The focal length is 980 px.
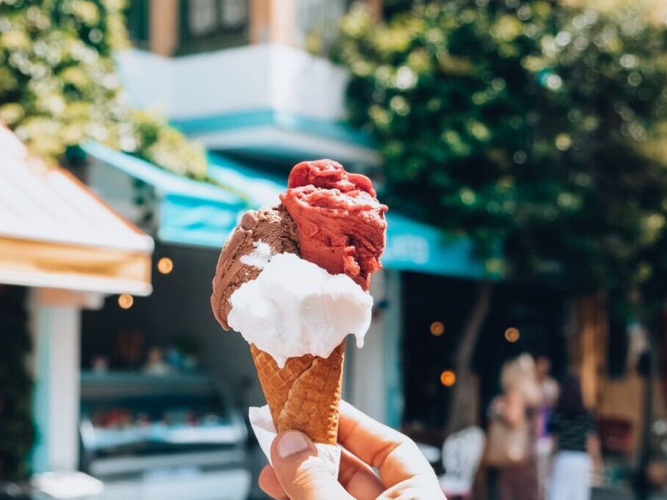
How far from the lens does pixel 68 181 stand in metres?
7.97

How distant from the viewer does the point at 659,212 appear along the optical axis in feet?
41.1

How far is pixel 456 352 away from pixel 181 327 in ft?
10.8

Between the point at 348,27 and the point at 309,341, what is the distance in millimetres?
8929

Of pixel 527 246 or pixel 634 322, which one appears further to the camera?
pixel 634 322

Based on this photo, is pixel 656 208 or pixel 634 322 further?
pixel 634 322

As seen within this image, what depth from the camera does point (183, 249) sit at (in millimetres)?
11025

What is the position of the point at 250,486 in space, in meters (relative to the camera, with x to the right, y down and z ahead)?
(-0.92, 2.63, 10.87)

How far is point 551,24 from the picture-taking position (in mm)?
11130

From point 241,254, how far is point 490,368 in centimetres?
1272

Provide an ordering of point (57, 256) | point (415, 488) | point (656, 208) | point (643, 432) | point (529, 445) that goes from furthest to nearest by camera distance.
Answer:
point (643, 432) → point (656, 208) → point (529, 445) → point (57, 256) → point (415, 488)

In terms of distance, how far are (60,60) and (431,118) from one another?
407 cm

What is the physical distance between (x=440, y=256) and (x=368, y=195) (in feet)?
25.6

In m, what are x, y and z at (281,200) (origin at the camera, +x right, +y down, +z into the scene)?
(-0.13, -0.13, 2.52)

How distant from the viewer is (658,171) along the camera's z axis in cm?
1208

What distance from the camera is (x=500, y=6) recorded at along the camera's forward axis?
11.2 metres

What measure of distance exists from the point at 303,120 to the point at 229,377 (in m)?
3.26

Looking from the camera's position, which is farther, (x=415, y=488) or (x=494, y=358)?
(x=494, y=358)

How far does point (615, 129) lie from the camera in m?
12.0

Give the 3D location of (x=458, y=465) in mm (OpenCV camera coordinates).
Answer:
(1331, 2298, 10453)

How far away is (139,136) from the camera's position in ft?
28.9

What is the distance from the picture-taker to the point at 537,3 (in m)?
11.1

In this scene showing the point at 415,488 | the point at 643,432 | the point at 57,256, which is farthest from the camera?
the point at 643,432
